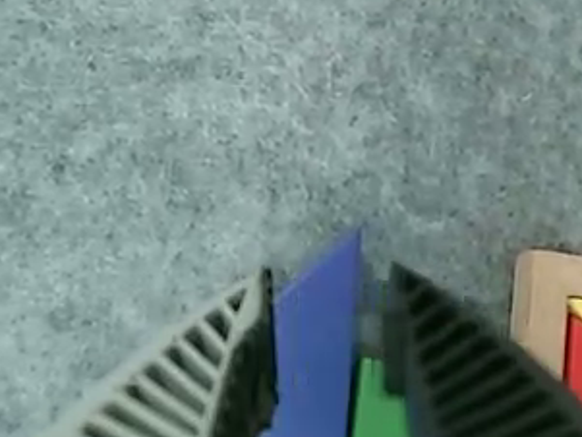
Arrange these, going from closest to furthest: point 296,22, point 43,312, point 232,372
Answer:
point 232,372 → point 43,312 → point 296,22

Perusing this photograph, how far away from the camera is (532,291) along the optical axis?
0.197 metres

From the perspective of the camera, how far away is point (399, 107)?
0.701 feet

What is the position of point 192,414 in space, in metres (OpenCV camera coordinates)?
(-0.011, 0.022, 0.100)

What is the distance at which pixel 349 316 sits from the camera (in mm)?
190

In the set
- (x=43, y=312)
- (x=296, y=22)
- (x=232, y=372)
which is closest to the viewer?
(x=232, y=372)

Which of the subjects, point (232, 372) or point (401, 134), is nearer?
point (232, 372)

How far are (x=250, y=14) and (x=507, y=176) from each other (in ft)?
0.246

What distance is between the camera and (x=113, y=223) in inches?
7.86

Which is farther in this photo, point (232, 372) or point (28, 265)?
point (28, 265)

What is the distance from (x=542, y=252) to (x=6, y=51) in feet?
0.431

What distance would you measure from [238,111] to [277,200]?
23 millimetres

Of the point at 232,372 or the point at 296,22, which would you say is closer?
the point at 232,372

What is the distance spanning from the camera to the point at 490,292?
8.13 inches

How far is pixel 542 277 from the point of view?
0.198 meters

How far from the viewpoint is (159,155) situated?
20.4 cm

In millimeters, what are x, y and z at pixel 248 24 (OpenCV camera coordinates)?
(-10, -47, 213)

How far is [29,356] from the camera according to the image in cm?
19.2

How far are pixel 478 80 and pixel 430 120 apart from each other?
17 mm

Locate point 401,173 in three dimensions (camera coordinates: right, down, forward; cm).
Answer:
(2.7, -1.1, 21.0)

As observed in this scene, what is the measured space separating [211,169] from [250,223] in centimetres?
1.6

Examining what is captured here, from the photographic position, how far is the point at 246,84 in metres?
0.210

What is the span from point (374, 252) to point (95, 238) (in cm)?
6.3
